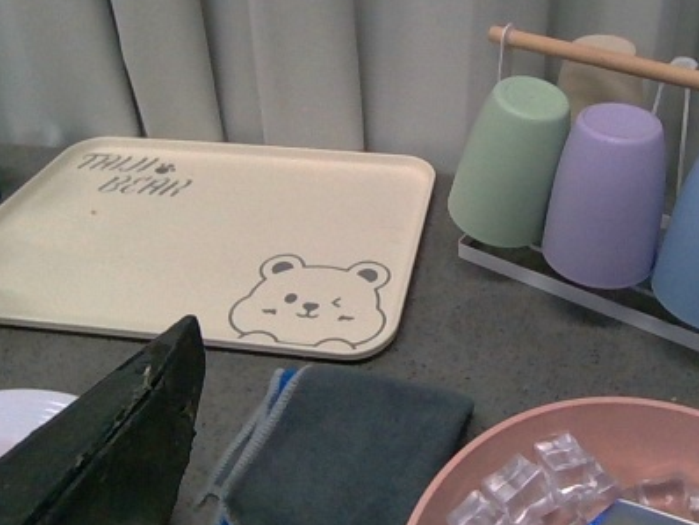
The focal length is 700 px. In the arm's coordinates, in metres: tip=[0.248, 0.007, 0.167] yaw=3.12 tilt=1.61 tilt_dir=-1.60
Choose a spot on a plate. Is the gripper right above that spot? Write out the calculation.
Plate: pixel (641, 439)
Going straight down, the gripper lands: below the picture
Offset right in the picture ≈ 0.091 m
Offset up in the picture ≈ 0.153 m
Picture right, in the arm's axes = (cos(yaw), sin(yaw)) = (cos(3.12), sin(3.12)) = (-1.000, 0.022)
Picture up, in the arm's axes = (-sin(yaw), cos(yaw)) = (-0.022, -1.000)
Move = offset right × picture right + offset up × picture up = 0.091 × (-1.000, 0.022) + 0.153 × (-0.022, -1.000) = (-0.094, -0.151) m
Goal = tip + move = (0.248, 0.007) + (-0.094, -0.151) = (0.154, -0.144) m
Distance to move = √((-0.094)² + (-0.151)²) = 0.178 m
Lined up (within 0.02 m)? 0.178 ≥ 0.02, so no
